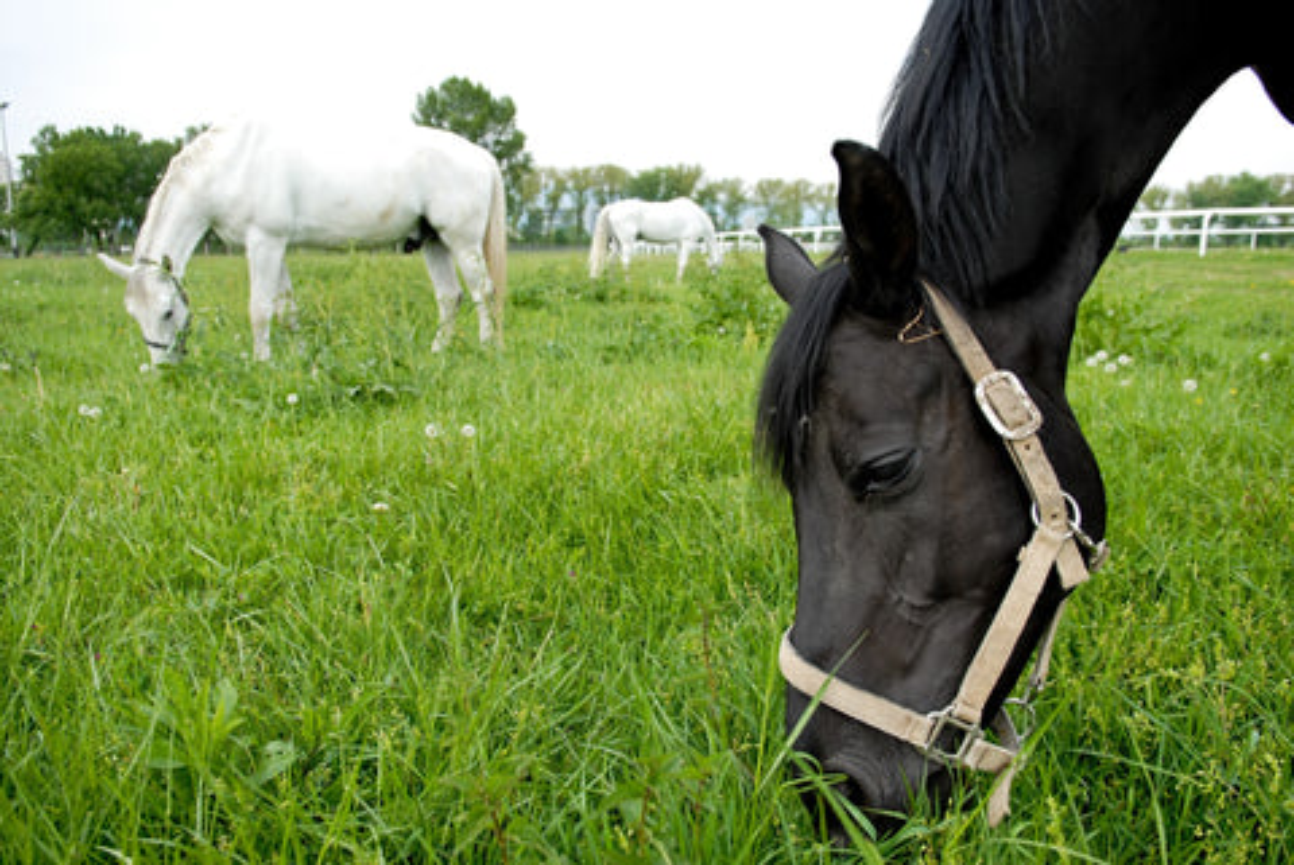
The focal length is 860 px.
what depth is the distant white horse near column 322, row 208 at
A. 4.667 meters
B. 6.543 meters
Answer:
A
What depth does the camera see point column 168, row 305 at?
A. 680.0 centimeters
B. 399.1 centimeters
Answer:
B
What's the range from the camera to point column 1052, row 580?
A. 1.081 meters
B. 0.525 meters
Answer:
A
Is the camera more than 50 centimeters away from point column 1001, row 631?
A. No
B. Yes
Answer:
B
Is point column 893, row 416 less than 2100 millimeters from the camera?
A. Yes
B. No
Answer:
A
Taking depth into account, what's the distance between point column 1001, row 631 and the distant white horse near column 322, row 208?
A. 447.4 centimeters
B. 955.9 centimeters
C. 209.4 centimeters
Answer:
A
